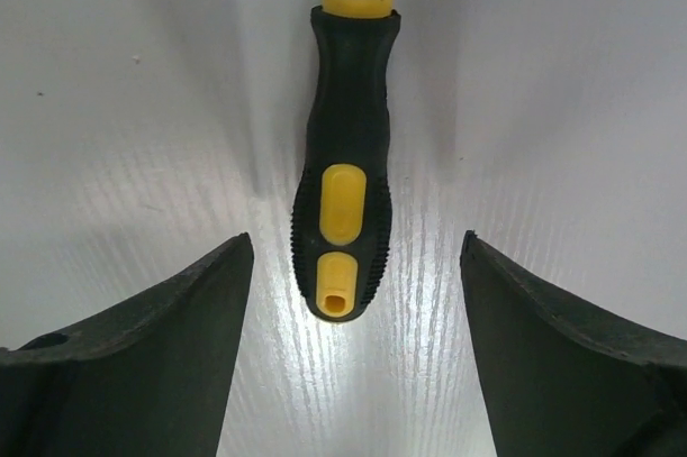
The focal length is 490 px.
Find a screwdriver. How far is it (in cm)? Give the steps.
Location: (343, 210)
Edge pixels: (309, 117), (388, 121)
Size in pixels = sqrt((388 - 309)^2 + (121 - 117)^2) = 79 px
Actual size: about 2.1 cm
Distance = focal length * actual size / size in pixels = 490 * 2.1 / 79 = 13.0 cm
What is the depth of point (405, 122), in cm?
14.6
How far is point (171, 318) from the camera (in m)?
0.085
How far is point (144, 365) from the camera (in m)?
0.073
